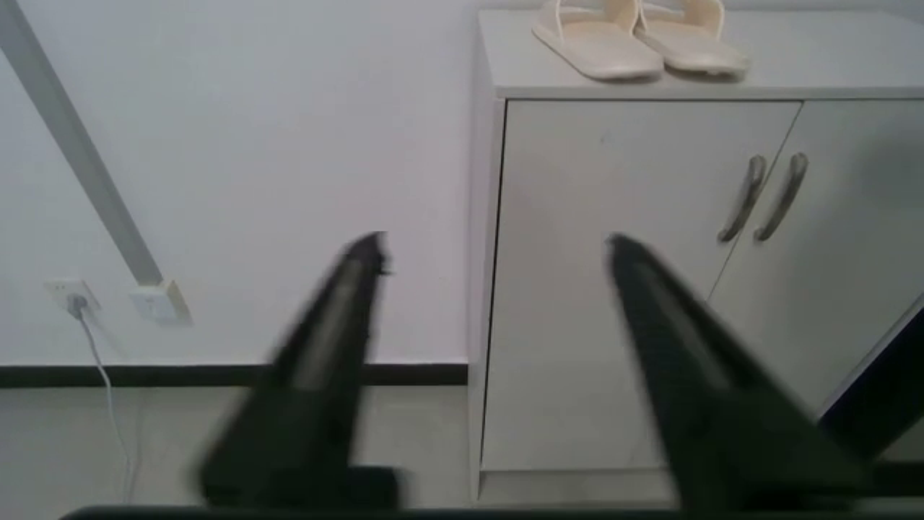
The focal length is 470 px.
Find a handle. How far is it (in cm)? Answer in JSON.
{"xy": [758, 163], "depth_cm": 35.1}
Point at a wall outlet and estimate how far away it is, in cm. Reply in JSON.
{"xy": [68, 286], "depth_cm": 70.2}
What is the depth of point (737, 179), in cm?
36.4
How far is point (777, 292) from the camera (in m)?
0.44
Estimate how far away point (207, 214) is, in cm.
63.4
